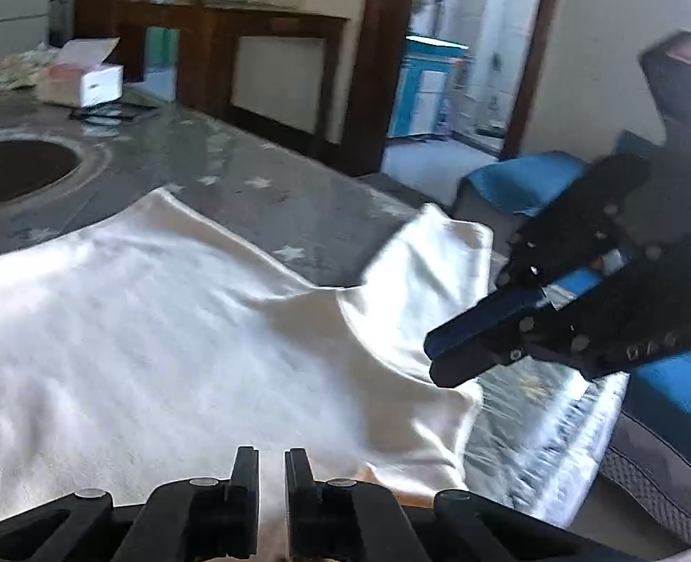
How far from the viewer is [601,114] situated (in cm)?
162.9

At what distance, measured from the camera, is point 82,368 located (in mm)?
247

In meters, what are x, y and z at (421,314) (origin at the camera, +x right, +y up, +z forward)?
(0.053, -0.023, 0.359)

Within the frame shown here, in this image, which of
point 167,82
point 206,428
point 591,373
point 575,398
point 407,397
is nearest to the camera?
point 591,373

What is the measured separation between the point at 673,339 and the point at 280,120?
106.27 inches

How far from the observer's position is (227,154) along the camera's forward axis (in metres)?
0.581

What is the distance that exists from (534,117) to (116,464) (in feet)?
6.364

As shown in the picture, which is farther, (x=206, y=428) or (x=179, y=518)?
(x=206, y=428)

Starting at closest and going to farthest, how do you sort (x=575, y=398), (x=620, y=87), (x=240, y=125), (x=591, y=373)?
(x=591, y=373) < (x=575, y=398) < (x=620, y=87) < (x=240, y=125)

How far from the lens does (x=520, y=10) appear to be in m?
3.588

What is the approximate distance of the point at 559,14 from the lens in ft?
5.271

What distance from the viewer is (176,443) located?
22.2 cm

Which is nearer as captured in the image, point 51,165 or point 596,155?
point 51,165

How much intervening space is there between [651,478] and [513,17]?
3.781 m

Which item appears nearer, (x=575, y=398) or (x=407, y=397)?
(x=407, y=397)

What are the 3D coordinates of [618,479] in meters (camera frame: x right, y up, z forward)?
(0.624, -0.416, 0.983)

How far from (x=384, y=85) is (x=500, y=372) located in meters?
2.292

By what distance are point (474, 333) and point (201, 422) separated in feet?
0.442

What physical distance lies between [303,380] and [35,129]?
562mm

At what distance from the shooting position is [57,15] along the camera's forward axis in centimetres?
343.9

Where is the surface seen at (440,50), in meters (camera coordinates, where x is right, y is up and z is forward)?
(0.607, 1.402, 2.928)

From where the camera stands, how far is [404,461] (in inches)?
9.32

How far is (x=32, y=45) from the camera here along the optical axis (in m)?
3.201
